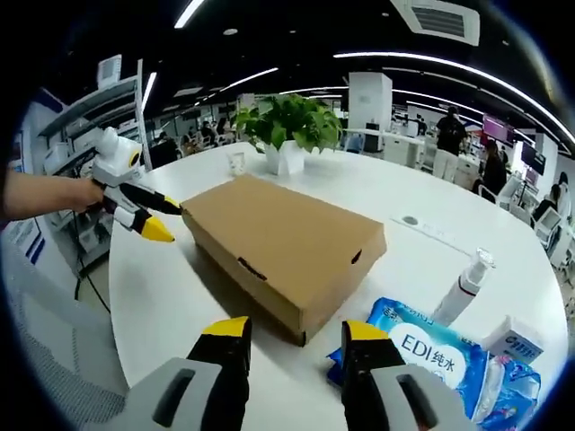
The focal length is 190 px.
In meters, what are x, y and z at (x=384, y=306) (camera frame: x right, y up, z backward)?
(0.100, -0.084, -0.184)

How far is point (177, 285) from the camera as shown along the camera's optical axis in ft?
0.839

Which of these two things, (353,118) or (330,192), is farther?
(353,118)

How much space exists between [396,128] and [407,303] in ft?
17.367

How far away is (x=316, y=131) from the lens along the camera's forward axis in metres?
0.546

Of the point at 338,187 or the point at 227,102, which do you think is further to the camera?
the point at 227,102

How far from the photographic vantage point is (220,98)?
16.498 ft

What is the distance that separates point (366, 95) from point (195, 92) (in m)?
5.104

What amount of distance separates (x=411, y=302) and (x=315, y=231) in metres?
0.175

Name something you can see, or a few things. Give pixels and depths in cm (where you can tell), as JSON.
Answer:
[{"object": "blue wet-wipe packet", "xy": [440, 355]}, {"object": "white pot", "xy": [289, 160], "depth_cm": 62.4}, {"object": "round grey port", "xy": [411, 220], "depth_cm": 39.8}, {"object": "small white carton", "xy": [512, 341]}, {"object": "white pump bottle", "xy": [463, 288]}, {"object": "small clear cup", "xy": [236, 162]}]

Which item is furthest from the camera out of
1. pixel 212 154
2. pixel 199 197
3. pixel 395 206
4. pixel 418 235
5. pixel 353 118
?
pixel 353 118

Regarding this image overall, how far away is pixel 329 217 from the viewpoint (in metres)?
0.230

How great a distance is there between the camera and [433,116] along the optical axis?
3903 millimetres

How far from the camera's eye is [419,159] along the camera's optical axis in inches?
96.95

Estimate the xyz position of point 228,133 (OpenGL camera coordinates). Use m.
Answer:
(-2.041, 3.014, -4.991)

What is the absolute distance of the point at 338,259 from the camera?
0.574ft

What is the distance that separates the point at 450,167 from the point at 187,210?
9.434 ft

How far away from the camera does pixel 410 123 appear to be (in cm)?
371.9
